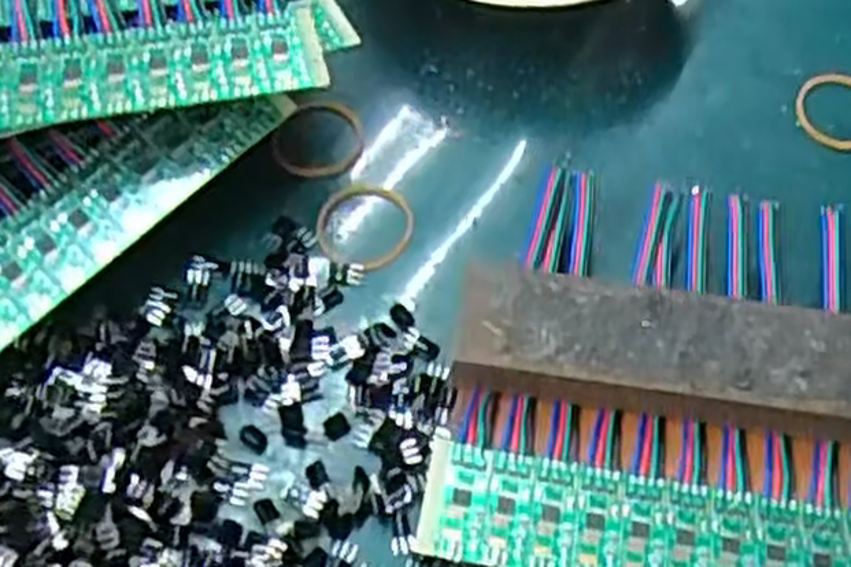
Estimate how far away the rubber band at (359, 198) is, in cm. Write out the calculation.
Endpoints: (315, 228), (414, 228)
Actual size: about 3.3 cm
Size in the image = 414 - 315 = 99 px
Focal length: about 1050 px
Depth = focal length * actual size / size in the image = 1050 * 3.3 / 99 = 35.0 cm
